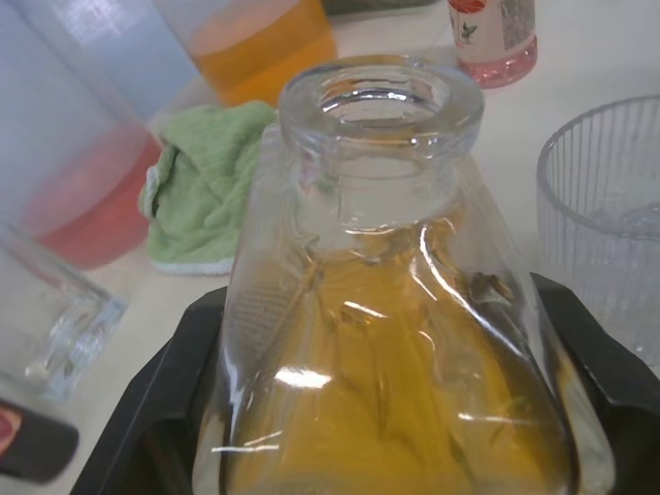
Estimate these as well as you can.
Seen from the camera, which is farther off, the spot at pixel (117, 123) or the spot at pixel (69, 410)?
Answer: The spot at pixel (117, 123).
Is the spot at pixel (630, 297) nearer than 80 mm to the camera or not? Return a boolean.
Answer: False
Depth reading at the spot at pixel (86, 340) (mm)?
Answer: 331 mm.
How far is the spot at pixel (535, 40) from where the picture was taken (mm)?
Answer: 323 mm.
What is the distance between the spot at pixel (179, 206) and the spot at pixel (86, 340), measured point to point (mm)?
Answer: 133 mm.
